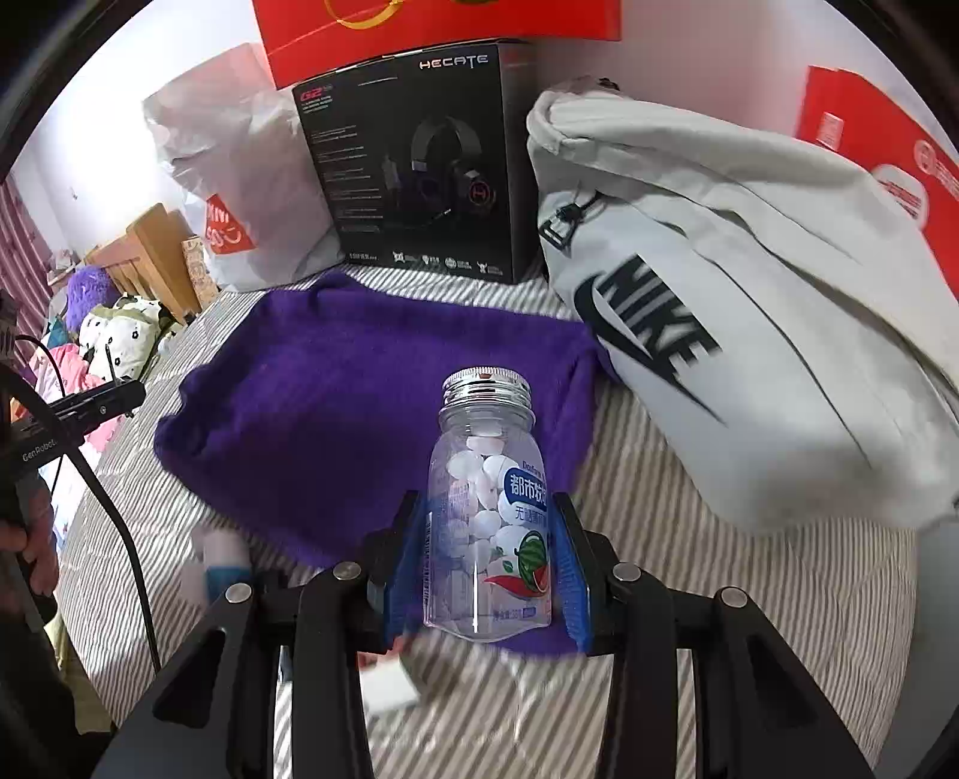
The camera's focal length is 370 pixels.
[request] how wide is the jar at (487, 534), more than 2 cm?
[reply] Yes
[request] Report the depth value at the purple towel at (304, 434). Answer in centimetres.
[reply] Estimated at 26.0 cm.
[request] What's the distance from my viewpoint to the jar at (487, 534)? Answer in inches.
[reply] Roughly 3.5 in from the viewpoint.
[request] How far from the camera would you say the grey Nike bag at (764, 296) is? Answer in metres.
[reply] 0.134 m.
